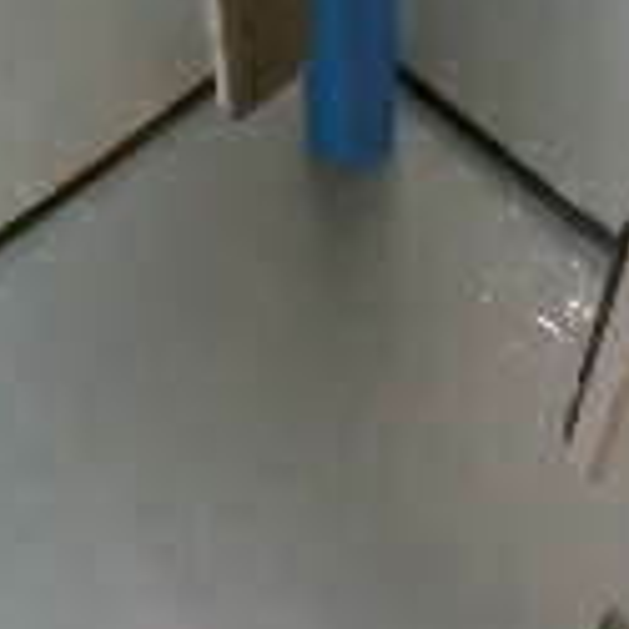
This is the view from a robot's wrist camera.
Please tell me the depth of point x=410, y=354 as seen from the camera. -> Depth: 11.7 inches.
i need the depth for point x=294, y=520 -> I'd say 10.4 inches.
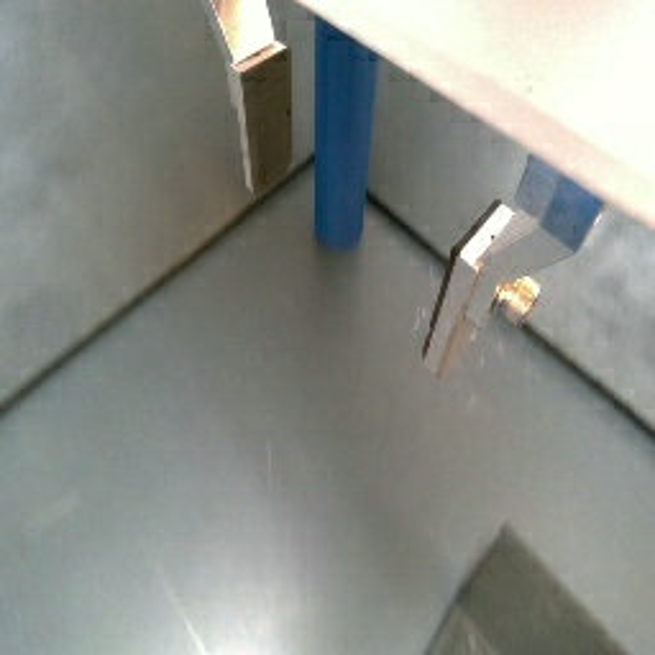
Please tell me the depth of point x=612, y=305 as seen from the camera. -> Depth: 10.0 inches.
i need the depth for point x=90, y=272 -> I'd say 10.7 inches.
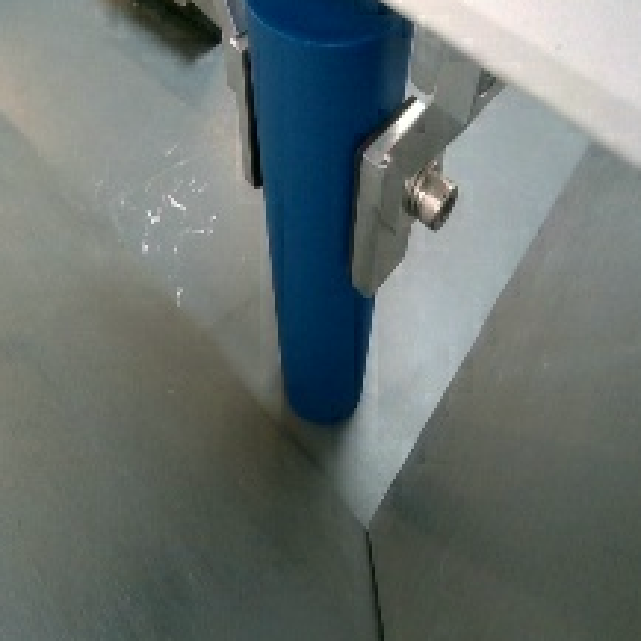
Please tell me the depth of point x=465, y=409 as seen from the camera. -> Depth: 7.8 inches.
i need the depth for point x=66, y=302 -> I'd say 7.3 inches.
